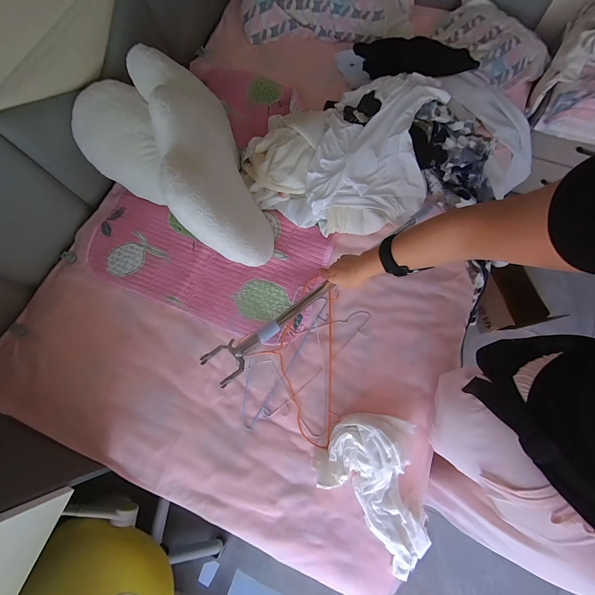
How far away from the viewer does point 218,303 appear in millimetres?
817

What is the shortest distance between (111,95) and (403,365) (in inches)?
41.96

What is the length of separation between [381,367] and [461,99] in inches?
32.99

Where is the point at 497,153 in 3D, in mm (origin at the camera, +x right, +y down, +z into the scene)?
(642, -461, 930)

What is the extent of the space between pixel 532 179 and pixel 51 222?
1.733 meters

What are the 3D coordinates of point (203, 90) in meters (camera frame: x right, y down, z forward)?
(-0.257, -0.565, 0.792)

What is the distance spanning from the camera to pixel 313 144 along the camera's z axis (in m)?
0.842

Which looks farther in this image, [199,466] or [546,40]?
[546,40]

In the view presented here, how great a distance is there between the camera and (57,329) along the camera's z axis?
2.648ft

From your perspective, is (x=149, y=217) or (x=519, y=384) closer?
(x=519, y=384)

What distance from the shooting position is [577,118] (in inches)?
34.87

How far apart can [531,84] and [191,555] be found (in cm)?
194.3

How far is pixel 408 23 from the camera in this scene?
102.9cm

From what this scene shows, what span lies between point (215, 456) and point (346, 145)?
0.886m

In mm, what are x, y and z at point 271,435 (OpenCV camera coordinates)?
(-64, 344, 721)

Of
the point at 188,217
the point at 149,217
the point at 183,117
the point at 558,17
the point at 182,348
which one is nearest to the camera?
the point at 188,217

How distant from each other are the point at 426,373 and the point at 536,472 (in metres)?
0.427

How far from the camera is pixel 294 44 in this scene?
106.0 cm

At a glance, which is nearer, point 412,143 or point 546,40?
point 412,143

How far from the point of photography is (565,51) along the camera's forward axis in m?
0.934

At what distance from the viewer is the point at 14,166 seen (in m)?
0.734

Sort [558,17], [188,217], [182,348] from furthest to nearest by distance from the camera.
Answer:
1. [558,17]
2. [182,348]
3. [188,217]

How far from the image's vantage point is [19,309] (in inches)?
32.64
